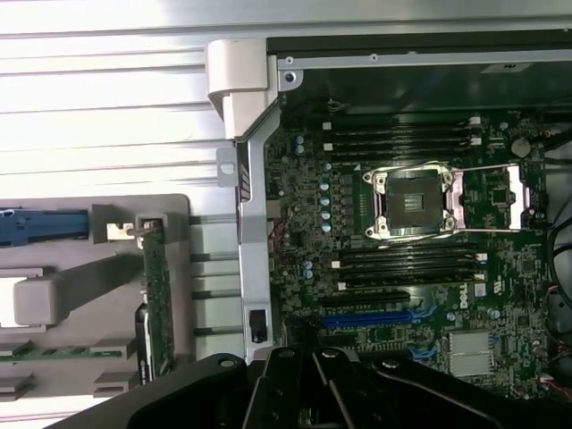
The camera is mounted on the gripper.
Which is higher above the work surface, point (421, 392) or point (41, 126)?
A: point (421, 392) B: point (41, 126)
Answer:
A: point (421, 392)
